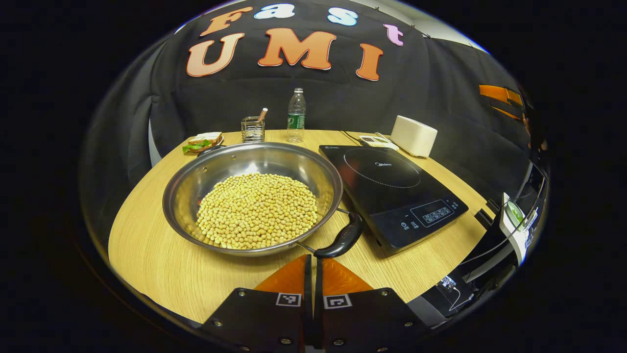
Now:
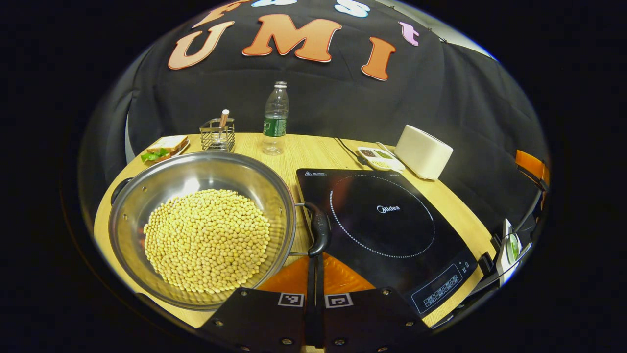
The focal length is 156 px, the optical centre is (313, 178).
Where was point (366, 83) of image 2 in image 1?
[361, 84]
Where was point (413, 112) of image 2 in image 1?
[404, 105]
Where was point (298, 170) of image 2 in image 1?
[319, 147]
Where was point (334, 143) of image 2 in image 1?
[340, 134]
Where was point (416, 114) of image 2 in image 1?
[408, 106]
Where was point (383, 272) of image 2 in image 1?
[383, 191]
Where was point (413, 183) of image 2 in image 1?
[406, 157]
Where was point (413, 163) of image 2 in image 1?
[405, 144]
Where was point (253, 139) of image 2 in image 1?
[276, 133]
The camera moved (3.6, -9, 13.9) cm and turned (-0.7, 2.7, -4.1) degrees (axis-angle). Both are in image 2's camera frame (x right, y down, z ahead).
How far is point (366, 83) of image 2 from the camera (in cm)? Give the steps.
Match in image 1: (361, 84)
Lens distortion: too large to triangulate
Depth by eye ~ 56.8 cm
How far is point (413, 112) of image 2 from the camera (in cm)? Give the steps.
Match in image 1: (404, 105)
Lens distortion: too large to triangulate
Depth by eye ~ 68.7 cm
